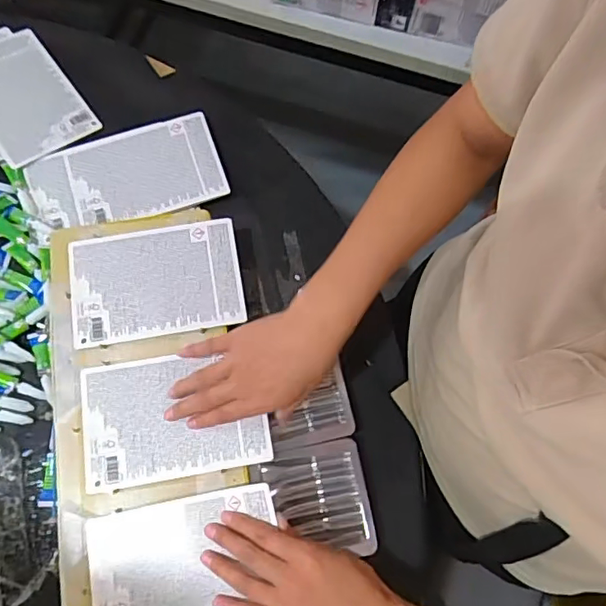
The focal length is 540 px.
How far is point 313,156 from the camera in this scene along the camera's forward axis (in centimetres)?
147.5

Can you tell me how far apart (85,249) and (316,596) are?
1.282 ft

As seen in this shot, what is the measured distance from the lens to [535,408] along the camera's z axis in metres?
0.30

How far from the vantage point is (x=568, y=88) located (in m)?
0.26

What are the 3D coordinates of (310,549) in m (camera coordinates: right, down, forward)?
(0.006, 0.198, 0.431)

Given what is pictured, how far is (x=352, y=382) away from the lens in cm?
56.0

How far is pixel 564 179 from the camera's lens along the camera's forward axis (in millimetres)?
272

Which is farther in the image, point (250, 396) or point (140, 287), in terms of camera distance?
point (140, 287)

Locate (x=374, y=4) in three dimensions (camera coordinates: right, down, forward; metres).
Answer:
(0.089, -0.373, 0.669)

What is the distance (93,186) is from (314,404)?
0.35 meters

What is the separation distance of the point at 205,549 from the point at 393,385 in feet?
0.80

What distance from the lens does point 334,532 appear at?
49.3 centimetres

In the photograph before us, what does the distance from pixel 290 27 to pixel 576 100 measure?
21.22 inches

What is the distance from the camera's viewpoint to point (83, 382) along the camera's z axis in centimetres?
51.0

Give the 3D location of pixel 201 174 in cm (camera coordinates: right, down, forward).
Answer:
(-11.6, -14.7, 61.0)

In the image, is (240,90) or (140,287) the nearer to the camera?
(140,287)

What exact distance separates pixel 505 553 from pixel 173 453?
1.009 ft

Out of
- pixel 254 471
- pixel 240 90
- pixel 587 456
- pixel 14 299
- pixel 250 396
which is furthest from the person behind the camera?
pixel 240 90

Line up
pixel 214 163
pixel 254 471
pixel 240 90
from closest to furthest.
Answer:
pixel 254 471 < pixel 214 163 < pixel 240 90

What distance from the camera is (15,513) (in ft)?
1.67

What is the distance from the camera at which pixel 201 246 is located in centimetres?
55.6

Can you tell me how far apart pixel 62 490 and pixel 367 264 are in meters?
0.34

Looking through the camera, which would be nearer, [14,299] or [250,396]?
[250,396]
